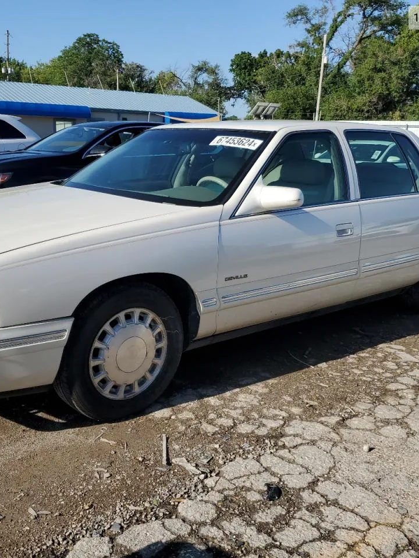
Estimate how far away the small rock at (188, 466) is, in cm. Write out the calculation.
Edge pixels: (174, 458), (200, 474)
True size ≈ 14.2 cm
Size in pixels = √((200 − 174)² + (474 − 458)²) = 31 px
Focal length ≈ 620 px
Depth = focal length × true size / size in pixels = 620 × 14.2 / 31 = 284.0 cm
